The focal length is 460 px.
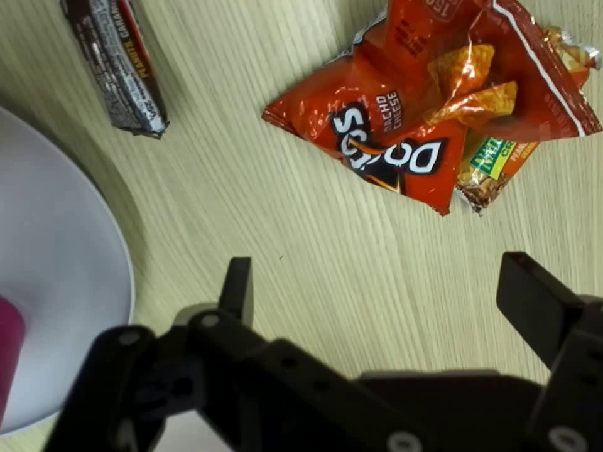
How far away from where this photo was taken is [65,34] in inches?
9.55

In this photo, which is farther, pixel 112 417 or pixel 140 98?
pixel 140 98

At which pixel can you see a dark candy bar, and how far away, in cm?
(115, 63), 22.6 cm

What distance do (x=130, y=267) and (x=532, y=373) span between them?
38.3cm

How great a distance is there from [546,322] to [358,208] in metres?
0.20

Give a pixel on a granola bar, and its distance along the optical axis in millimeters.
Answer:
(493, 156), 301 millimeters

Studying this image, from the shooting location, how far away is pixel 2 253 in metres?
0.28

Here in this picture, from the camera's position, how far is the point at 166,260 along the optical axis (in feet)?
1.03

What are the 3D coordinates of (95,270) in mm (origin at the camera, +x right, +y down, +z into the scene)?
(-136, 30, 300)

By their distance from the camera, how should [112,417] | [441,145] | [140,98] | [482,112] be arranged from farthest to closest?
[441,145], [140,98], [482,112], [112,417]

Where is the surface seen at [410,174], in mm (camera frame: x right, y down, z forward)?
(63, -30, 268)

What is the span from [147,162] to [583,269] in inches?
14.36

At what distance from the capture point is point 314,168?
30.7cm

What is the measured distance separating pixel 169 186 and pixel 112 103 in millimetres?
68

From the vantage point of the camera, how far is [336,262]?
345mm

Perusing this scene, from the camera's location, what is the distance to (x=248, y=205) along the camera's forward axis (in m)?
0.31

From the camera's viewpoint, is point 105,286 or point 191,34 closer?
point 191,34

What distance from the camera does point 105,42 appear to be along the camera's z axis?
221 mm

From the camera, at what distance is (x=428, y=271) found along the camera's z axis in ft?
1.20
